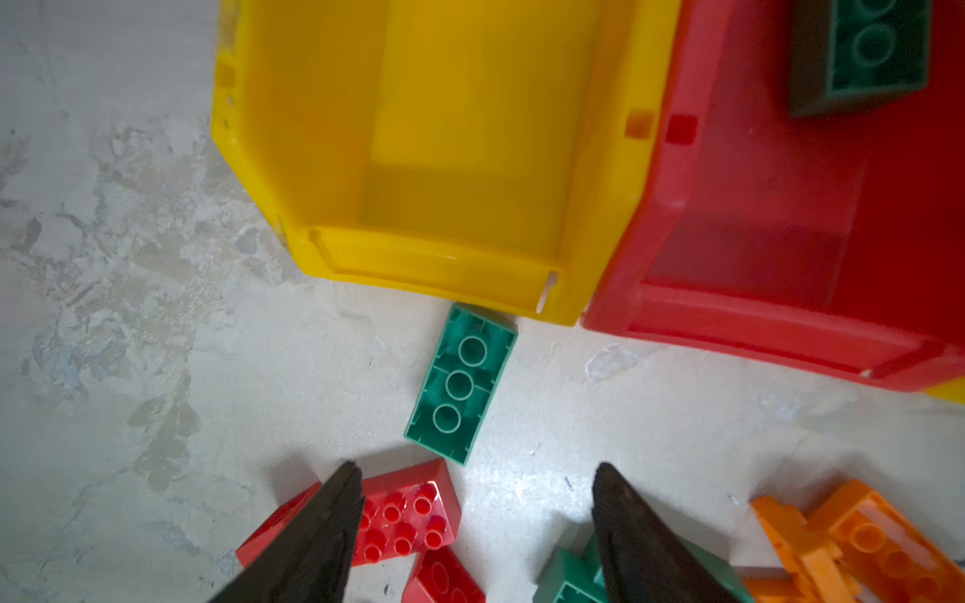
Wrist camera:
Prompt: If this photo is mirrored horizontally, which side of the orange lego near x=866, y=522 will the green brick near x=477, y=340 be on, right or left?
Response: right

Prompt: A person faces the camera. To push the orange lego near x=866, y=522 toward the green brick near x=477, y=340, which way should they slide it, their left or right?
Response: right

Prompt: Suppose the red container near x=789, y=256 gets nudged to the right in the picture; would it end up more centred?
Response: no

